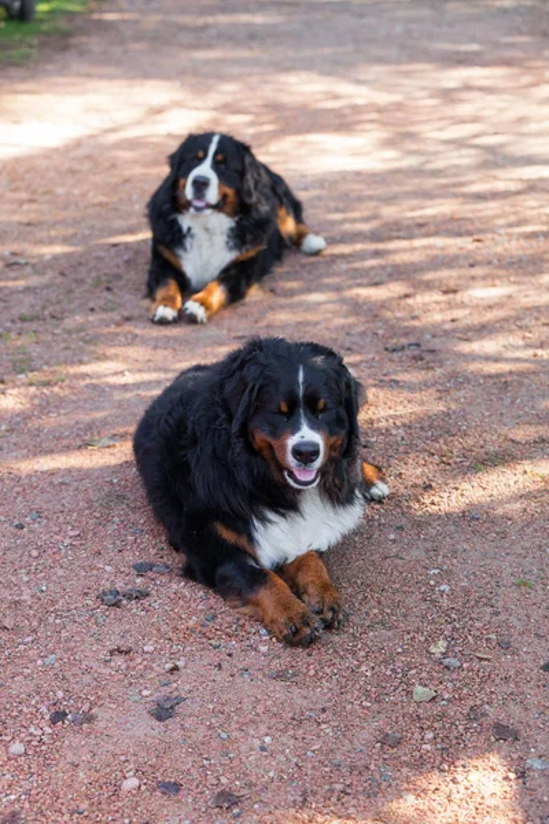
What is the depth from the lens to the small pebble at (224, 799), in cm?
337.9
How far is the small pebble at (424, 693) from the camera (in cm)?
389.6
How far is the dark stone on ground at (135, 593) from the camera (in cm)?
447.3
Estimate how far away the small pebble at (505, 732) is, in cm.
367.4
